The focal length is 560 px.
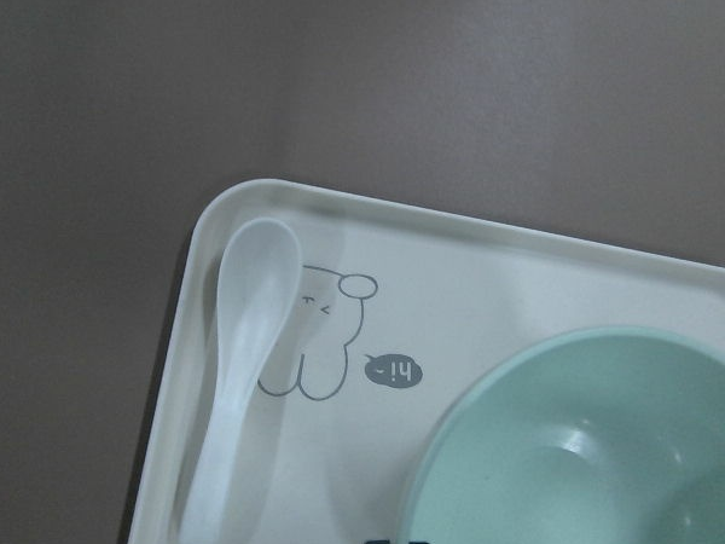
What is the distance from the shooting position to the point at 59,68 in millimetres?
260

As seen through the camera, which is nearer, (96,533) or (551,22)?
(96,533)

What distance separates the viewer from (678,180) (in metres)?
0.31

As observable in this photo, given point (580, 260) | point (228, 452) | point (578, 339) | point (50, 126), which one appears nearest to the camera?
point (578, 339)

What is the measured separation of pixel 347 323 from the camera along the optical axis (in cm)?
26.9

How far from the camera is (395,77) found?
0.951 feet

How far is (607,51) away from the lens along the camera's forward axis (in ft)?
1.03

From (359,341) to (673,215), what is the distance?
0.19m

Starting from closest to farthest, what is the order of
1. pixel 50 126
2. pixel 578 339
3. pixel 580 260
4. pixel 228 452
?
1. pixel 578 339
2. pixel 228 452
3. pixel 50 126
4. pixel 580 260

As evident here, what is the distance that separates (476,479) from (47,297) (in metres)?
0.20

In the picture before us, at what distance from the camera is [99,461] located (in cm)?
24.3

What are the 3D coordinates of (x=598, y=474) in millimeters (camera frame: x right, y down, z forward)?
(89, 76, 212)

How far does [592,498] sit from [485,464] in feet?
0.15

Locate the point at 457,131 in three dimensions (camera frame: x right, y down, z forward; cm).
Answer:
(4.9, -7.3, 29.3)

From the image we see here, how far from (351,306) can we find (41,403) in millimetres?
142

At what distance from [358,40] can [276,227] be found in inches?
4.48

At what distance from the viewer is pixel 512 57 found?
0.30 metres

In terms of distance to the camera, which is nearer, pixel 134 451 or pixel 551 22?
pixel 134 451

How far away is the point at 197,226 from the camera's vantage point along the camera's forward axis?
251 mm

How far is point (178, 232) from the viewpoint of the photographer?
0.855 feet

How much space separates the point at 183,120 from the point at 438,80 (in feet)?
0.43

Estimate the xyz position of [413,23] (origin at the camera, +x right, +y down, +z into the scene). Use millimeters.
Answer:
(27, -131, 296)

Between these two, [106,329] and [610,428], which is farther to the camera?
[106,329]
